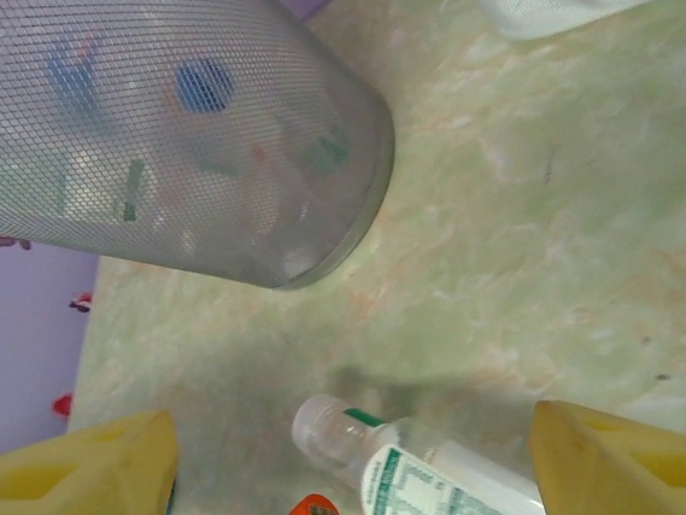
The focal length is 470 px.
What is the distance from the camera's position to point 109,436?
80 mm

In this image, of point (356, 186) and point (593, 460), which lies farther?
point (356, 186)

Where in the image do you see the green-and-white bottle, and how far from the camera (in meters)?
(424, 480), 0.220 meters

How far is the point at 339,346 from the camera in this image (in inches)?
14.45

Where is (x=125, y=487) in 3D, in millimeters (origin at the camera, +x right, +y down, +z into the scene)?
(-35, 37, 76)

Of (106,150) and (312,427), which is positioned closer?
(106,150)

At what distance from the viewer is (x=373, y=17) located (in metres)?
0.45

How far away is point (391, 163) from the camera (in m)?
0.37

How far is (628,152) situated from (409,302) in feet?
0.53

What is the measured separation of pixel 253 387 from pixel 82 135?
10.45 inches

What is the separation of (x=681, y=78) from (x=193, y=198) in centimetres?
28.5

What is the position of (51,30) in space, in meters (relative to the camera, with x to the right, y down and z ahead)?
(-0.128, -0.100, 0.202)

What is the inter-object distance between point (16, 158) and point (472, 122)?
28.1 cm

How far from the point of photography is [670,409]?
21.5 cm

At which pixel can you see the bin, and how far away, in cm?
(195, 136), 26.9 cm

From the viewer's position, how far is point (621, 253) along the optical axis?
0.25 m

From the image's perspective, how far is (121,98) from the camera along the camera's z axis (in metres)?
0.23

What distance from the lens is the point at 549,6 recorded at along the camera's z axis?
28.1 cm

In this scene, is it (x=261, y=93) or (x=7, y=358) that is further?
(x=7, y=358)
